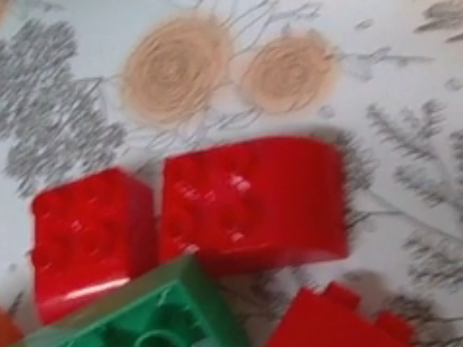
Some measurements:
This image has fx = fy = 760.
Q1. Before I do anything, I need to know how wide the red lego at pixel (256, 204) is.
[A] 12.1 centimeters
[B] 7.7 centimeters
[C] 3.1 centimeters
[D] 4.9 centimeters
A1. D

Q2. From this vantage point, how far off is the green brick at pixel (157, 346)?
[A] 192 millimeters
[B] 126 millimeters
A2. A

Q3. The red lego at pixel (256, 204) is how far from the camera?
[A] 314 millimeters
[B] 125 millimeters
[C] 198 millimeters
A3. C

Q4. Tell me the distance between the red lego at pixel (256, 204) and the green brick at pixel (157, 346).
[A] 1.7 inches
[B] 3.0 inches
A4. A

